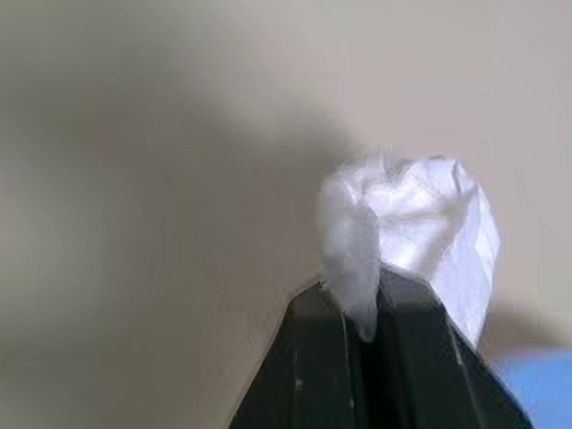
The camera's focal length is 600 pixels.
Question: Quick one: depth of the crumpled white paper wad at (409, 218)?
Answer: 11.6 centimetres

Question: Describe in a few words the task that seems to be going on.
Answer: Picking up a crumpled white wad

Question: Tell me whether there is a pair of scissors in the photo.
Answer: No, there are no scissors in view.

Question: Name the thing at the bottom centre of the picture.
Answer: Black gripper jaws

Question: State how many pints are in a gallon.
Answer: There are eight pints in a gallon.

